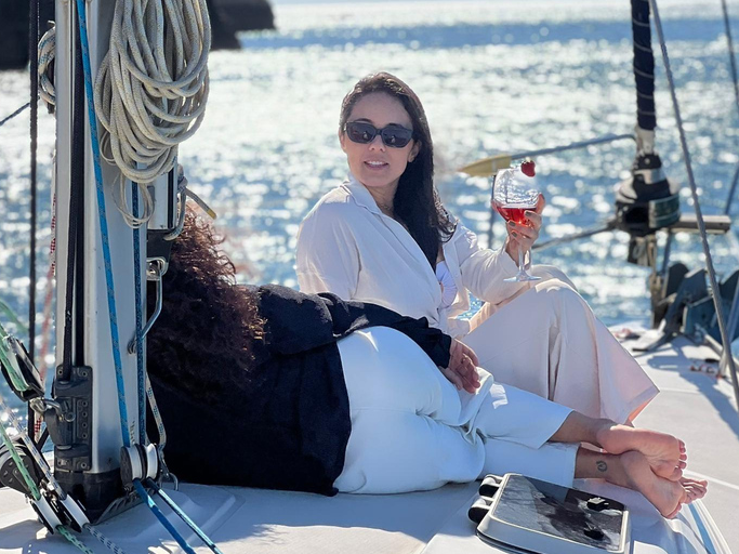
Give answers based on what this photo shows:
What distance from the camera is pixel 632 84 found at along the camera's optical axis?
113ft

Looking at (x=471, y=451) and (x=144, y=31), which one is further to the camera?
(x=471, y=451)

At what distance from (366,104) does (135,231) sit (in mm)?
1027

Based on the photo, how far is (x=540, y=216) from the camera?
267cm

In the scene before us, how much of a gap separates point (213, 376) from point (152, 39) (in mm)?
649

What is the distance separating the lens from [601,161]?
56.4ft

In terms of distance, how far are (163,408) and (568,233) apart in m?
9.60

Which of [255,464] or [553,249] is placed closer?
[255,464]

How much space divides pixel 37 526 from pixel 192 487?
0.32 metres

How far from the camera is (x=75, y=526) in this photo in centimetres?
185

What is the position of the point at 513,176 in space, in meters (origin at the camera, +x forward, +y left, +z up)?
(2.52, -0.34, 0.23)

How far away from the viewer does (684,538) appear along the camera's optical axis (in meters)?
2.05

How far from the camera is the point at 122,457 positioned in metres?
1.88

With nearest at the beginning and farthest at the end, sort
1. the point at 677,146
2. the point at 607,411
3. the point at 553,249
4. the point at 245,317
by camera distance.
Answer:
the point at 245,317, the point at 607,411, the point at 553,249, the point at 677,146

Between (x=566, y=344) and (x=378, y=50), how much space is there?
63201 millimetres

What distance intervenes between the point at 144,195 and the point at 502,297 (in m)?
1.26

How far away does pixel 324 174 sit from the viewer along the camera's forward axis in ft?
52.8

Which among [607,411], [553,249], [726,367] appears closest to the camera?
[607,411]

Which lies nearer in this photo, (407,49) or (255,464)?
(255,464)

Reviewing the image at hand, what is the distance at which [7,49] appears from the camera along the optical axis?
35166 mm

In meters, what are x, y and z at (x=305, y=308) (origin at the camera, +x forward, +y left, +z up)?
(2.19, 0.13, -0.06)

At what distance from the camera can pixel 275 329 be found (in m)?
2.17

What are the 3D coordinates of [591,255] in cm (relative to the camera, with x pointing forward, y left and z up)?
(1031, -211, 20)
